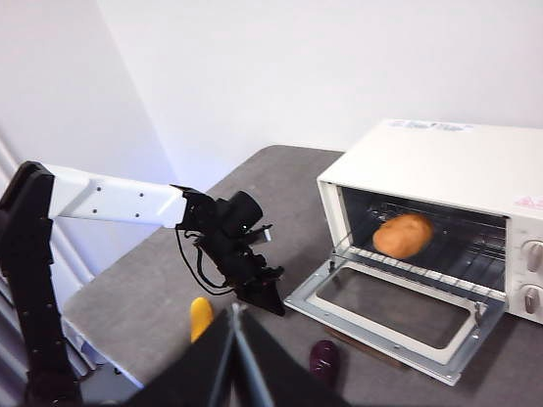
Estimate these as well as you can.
From the image, the width of the orange-brown potato is estimated at 0.063 m.
The z-distance from the camera to the orange-brown potato is 0.677 m.
The overall length of the orange-brown potato works out to 0.094 m.
In camera coordinates, the dark purple eggplant has a depth of 0.656 m.
